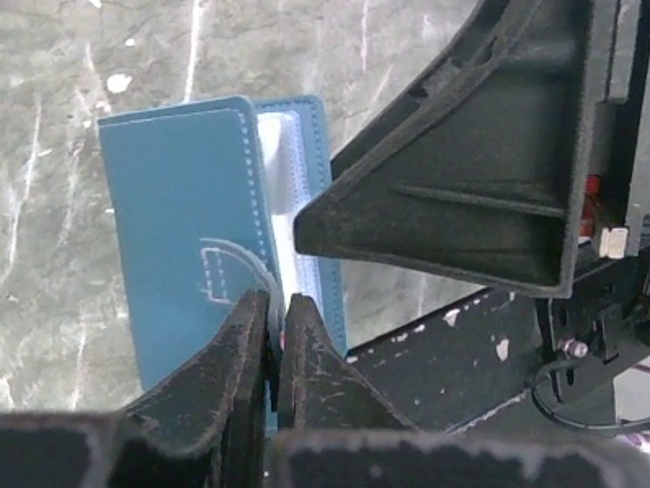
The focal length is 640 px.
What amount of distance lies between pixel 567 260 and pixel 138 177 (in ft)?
0.446

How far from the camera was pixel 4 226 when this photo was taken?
21.3 centimetres

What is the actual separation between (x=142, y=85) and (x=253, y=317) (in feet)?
0.436

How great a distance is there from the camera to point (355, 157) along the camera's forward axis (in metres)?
0.231

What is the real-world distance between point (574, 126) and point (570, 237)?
0.028m

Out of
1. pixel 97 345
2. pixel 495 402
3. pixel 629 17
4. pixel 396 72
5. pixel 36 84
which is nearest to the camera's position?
pixel 629 17

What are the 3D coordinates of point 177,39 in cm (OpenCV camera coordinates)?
(-5.5, -7.6, 23.5)

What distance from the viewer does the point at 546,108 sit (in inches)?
6.28

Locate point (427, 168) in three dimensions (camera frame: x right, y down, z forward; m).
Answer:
(0.027, -0.020, 0.172)

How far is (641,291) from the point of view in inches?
14.74

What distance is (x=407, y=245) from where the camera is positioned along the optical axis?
0.184 m

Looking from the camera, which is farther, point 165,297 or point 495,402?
point 495,402

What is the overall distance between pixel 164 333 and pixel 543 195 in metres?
0.135

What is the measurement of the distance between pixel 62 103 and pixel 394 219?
0.123 m

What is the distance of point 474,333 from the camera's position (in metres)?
0.327

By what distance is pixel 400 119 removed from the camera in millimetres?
224

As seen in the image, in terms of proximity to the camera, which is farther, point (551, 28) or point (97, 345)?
point (97, 345)

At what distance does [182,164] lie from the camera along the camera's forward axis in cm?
19.9

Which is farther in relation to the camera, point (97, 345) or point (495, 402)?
point (495, 402)

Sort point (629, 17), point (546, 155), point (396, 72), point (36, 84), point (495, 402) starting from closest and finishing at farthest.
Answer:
1. point (629, 17)
2. point (546, 155)
3. point (36, 84)
4. point (396, 72)
5. point (495, 402)

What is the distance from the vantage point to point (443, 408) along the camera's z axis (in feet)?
1.058

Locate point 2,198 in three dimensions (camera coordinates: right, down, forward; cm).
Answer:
(-10.9, -1.5, 21.2)
